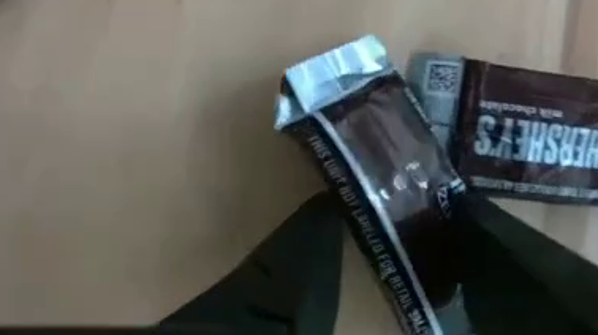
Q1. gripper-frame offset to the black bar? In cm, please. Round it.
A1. Left 1 cm, then up 2 cm, then back 2 cm.

